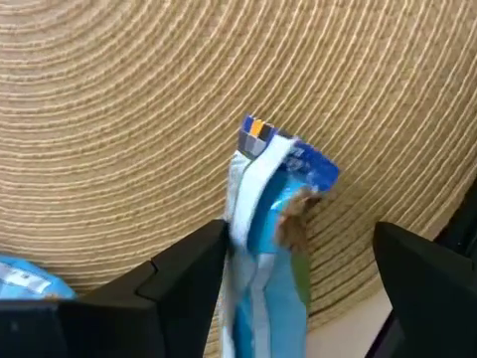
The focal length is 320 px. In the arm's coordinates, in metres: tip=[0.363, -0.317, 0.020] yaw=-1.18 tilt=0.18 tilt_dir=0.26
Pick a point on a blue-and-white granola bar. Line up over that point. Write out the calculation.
Blue-and-white granola bar: at (272, 213)
Where the gripper would land: (306, 238)
Gap right in the image ≈ -0.011 m
Gap up in the image ≈ 0.012 m
Image right, in the arm's axes = (cos(yaw), sin(yaw)) = (cos(-1.18), sin(-1.18)) = (0.381, -0.925)
Image up, in the arm's axes = (-sin(yaw), cos(yaw)) = (0.925, 0.381)
Move = gap right × image right + gap up × image up = -0.011 × (0.381, -0.925) + 0.012 × (0.925, 0.381) = (0.007, 0.015) m
Goal = tip + move = (0.363, -0.317) + (0.007, 0.015) = (0.370, -0.302) m
Distance to move = √(0.007² + 0.015²) = 0.017 m
Lined up already (within 0.02 m)? 0.017 < 0.02, so yes
